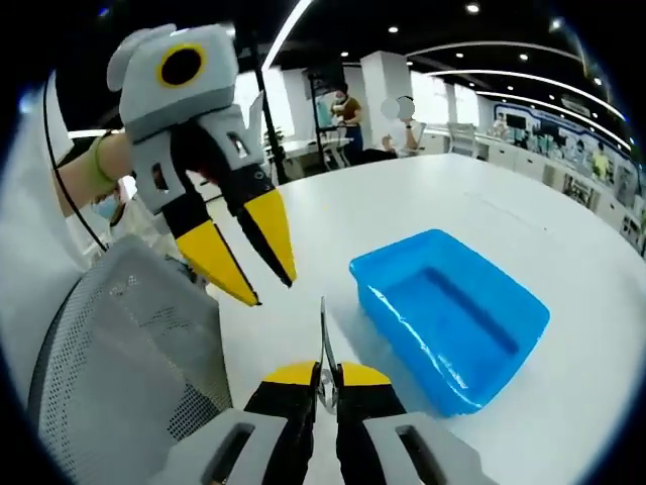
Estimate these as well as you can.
### Distance between the point at (472,133) and the point at (240,291) please
Give it in cm.
305.0 cm

### Distance between the point at (384,101) and the point at (292,275) please
Give it in cm.
420.0 cm

### Distance between the point at (277,291) and the point at (378,155) please
Give it in cm.
205.2 cm

### Relative to the camera, is the point at (472,133) farther off than the point at (240,291)? Write 1 for yes and 0 for no.
1

### How far back from the lens is the point at (378,155)? Give it in cm.
190.6 cm

### I'd like to know how much farther the point at (277,291) is than the point at (292,275) from where the camera is. Give it in cm.
16.3 cm

### Has the point at (409,210) got more than 20 cm of space between it and the camera? Write 1 for yes and 0 for no.
1

